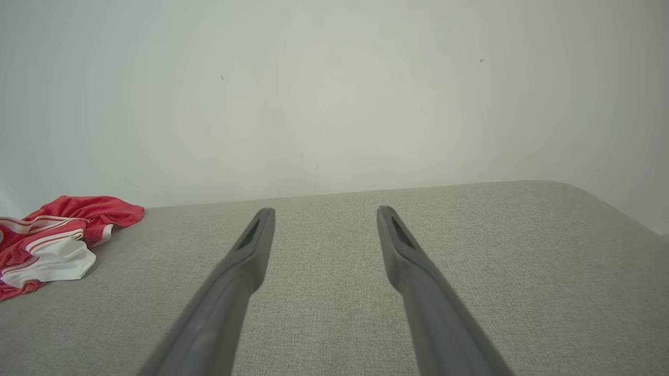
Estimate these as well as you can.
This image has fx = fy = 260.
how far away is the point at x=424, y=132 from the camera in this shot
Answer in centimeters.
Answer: 60.2 centimeters
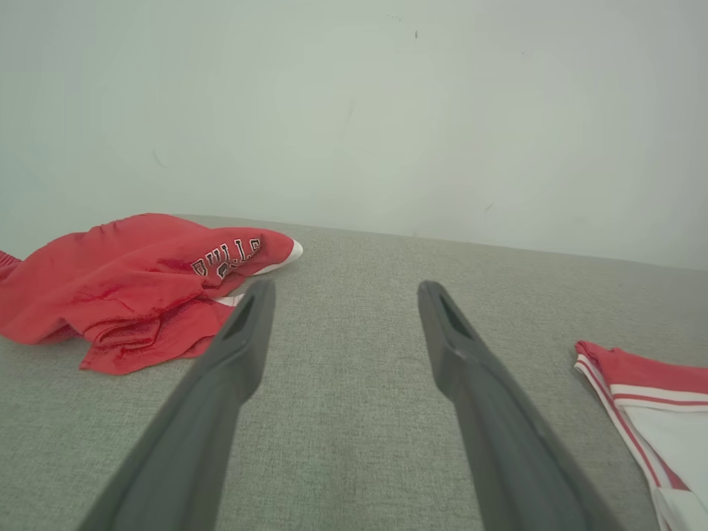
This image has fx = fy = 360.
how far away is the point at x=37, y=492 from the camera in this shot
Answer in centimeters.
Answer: 16.8 centimeters
